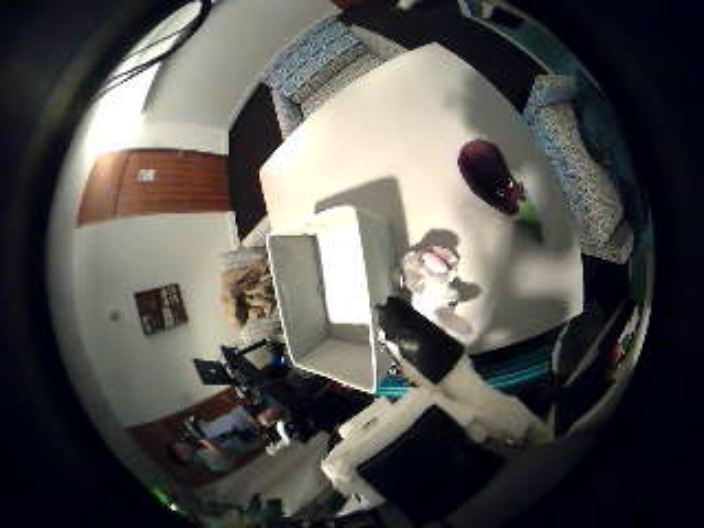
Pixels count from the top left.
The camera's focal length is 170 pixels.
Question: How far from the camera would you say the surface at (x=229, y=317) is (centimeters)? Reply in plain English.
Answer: The camera is 87 centimeters from the surface at (x=229, y=317).

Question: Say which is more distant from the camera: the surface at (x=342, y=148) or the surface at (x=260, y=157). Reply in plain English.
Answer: The surface at (x=260, y=157) is further away.

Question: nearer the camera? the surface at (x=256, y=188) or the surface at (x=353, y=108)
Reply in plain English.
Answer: It's the surface at (x=353, y=108).

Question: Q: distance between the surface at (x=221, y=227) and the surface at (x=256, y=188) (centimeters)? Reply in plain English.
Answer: Just about 93 centimeters.

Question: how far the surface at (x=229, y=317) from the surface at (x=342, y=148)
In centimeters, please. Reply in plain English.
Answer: Close to 109 centimeters.

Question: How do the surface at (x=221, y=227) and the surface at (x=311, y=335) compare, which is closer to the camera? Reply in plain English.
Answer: The closer one is the surface at (x=311, y=335).

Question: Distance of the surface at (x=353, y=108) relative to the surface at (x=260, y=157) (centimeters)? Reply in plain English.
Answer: Around 216 centimeters, point to point.

